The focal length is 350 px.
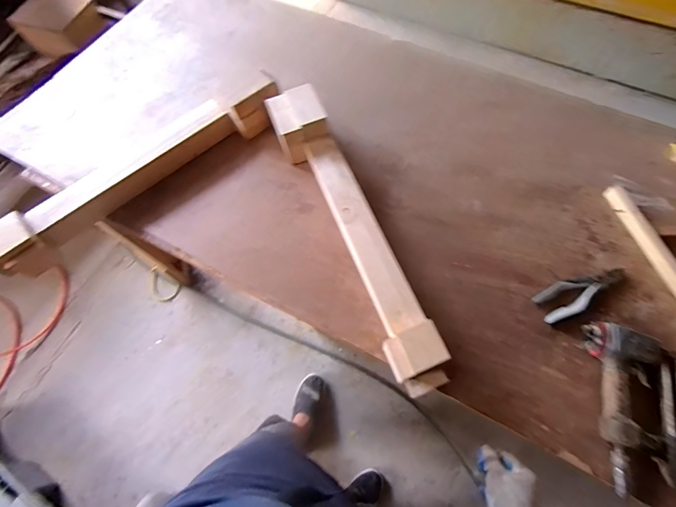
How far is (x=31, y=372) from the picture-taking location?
5.220ft

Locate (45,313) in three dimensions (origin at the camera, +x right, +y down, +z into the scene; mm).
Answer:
(-1262, 255, 1651)

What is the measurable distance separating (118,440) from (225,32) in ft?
4.88

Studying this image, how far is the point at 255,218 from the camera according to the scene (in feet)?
2.70

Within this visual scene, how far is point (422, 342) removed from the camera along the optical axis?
0.57 metres

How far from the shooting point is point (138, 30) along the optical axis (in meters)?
1.13

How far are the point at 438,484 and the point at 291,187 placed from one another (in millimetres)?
1063

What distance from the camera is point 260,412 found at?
1.39 m

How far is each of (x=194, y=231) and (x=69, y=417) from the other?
1.16m

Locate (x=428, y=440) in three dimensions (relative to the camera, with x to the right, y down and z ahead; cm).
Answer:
(31.4, 63.7, 121.5)

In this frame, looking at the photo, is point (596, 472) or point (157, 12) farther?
point (157, 12)

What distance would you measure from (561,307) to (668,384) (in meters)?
0.20

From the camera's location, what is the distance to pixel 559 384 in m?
0.63

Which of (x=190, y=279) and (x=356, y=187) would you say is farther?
(x=190, y=279)

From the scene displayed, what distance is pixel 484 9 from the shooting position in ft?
5.62

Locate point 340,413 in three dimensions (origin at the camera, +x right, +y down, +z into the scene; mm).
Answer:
(15, 598, 1351)

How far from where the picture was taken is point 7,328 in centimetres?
163.8

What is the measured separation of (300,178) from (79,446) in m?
1.40

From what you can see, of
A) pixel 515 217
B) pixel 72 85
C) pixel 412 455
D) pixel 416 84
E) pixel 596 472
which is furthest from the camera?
pixel 412 455

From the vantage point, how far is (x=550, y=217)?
73.6 cm

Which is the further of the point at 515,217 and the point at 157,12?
the point at 157,12

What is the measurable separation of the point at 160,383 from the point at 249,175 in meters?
1.04

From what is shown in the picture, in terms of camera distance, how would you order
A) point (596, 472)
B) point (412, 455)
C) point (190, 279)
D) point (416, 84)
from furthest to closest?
1. point (190, 279)
2. point (412, 455)
3. point (416, 84)
4. point (596, 472)
